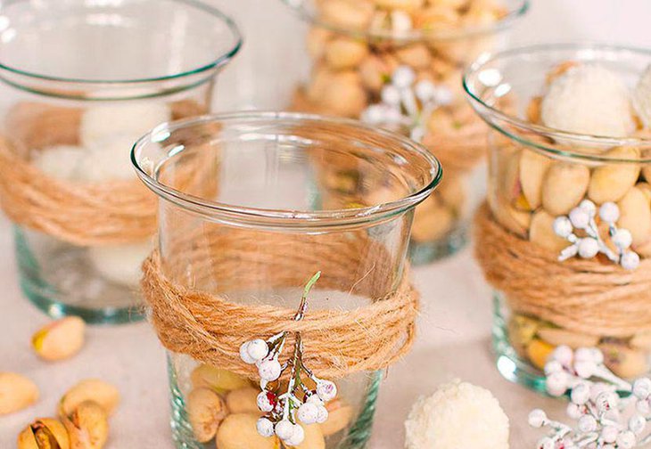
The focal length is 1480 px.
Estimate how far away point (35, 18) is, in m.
0.551
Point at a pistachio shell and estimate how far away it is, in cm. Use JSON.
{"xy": [217, 379], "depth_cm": 42.9}
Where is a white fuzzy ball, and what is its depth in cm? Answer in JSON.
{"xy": [589, 102], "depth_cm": 47.4}
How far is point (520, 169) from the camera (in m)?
0.478
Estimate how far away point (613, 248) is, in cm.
46.7
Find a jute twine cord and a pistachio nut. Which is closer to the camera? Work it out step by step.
Jute twine cord: pixel (251, 321), depth: about 40.9 cm
Pistachio nut: pixel (90, 395), depth: about 46.7 cm
Compare the depths: 40.9 < 46.7
Answer: jute twine cord
